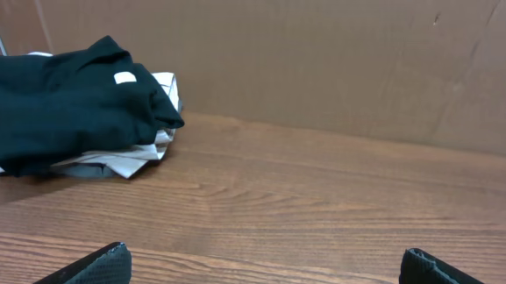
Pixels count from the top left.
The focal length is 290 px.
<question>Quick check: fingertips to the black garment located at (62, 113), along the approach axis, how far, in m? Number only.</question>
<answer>0.24</answer>
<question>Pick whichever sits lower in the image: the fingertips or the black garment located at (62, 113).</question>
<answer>the fingertips</answer>
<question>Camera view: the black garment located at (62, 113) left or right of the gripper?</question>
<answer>left</answer>
